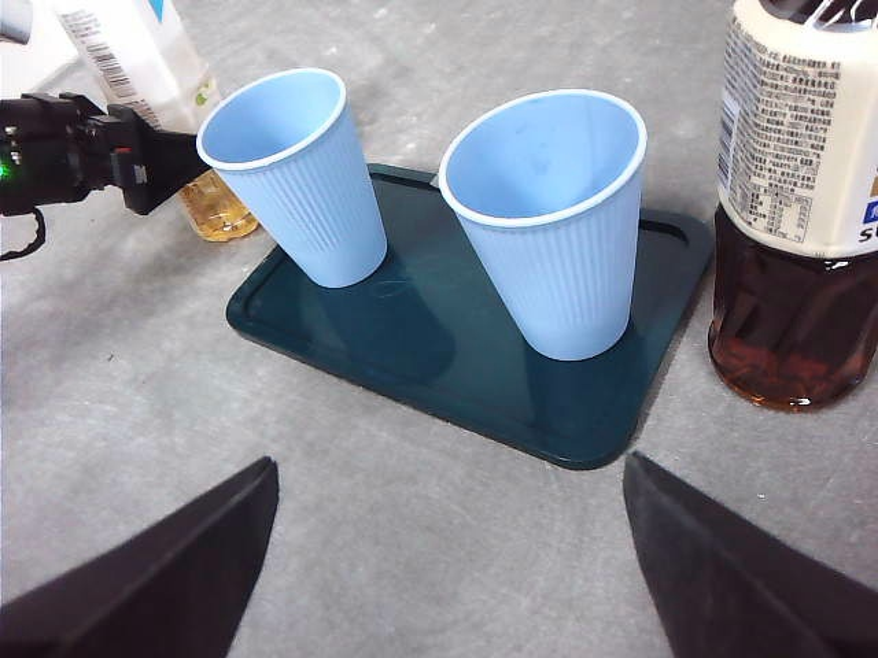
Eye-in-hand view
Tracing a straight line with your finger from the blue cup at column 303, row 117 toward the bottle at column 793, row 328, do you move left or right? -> right
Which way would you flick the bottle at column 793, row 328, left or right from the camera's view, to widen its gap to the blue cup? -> right
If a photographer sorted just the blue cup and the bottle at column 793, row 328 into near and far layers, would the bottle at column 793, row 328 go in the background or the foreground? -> the foreground
